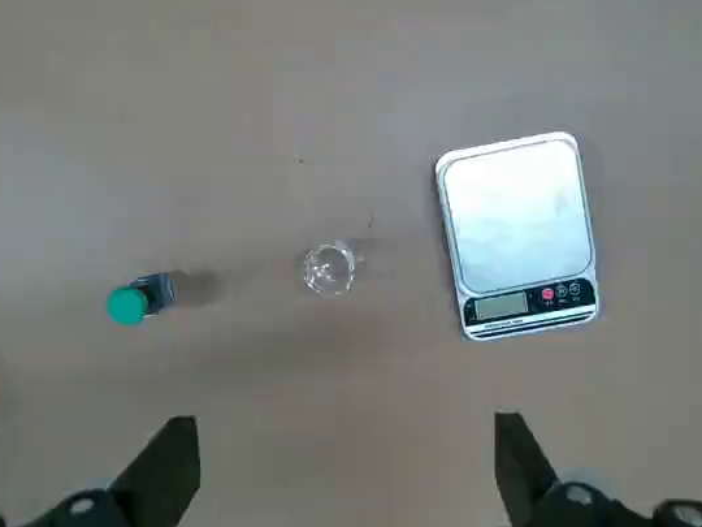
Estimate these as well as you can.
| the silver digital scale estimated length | 20 cm |
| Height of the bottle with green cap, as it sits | 7 cm |
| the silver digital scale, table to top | 3 cm |
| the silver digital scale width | 14 cm |
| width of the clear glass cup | 6 cm |
